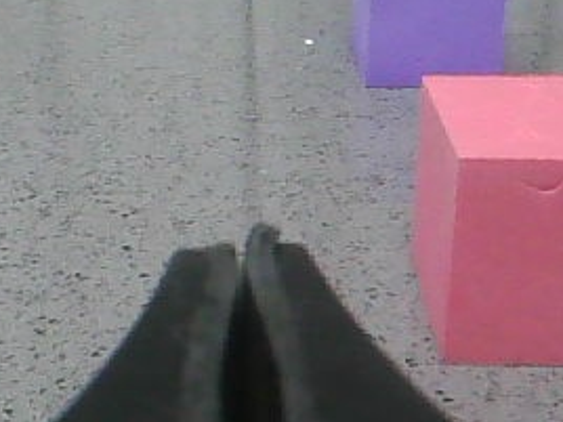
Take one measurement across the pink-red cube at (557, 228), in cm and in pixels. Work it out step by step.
True size ≈ 8.0 cm
Edges: (557, 76), (557, 364)
Size in the image = 364 - 76 = 288 px
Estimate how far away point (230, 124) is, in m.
0.42
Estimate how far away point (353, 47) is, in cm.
50.3
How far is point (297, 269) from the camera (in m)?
0.11
